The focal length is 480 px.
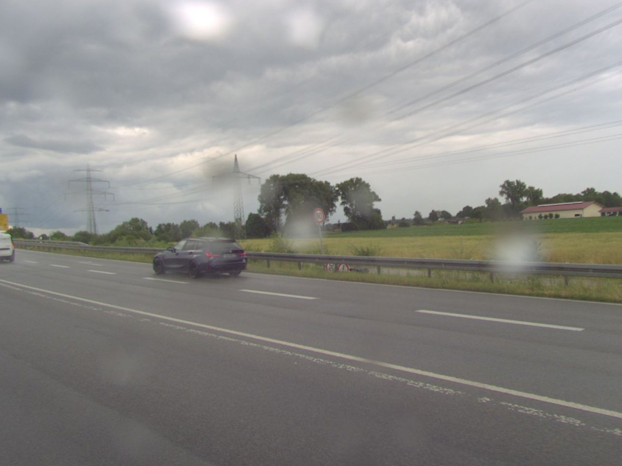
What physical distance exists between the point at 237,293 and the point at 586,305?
8.24 meters

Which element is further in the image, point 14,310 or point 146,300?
point 146,300

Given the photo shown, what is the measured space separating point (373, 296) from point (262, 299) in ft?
8.89

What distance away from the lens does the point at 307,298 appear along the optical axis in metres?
11.4

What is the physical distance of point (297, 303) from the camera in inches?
430

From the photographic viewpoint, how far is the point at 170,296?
1250 centimetres

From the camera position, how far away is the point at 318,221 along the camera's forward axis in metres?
18.5

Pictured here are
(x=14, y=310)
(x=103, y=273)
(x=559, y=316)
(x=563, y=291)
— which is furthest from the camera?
(x=103, y=273)

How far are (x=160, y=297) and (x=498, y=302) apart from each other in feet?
26.6

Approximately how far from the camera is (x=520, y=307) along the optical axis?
31.7 feet

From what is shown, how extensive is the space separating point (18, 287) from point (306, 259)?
9.33 m

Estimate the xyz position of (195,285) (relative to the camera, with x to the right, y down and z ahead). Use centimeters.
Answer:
(-360, 161, 1532)

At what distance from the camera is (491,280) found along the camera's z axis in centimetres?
1300

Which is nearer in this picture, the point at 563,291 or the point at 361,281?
the point at 563,291

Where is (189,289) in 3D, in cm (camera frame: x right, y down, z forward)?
(-352, 159, 1421)

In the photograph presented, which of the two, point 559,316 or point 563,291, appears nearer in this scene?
point 559,316

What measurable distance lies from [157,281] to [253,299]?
21.9ft

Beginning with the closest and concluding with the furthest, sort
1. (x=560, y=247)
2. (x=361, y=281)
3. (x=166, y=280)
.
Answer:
1. (x=361, y=281)
2. (x=166, y=280)
3. (x=560, y=247)

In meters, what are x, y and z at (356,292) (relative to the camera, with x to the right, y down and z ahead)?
(1.21, 1.52, 12.59)

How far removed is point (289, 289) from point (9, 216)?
7871 cm

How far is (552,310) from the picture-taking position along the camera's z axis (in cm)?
859

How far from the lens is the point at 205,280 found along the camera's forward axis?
16.4 metres

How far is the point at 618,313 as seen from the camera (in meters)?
8.58
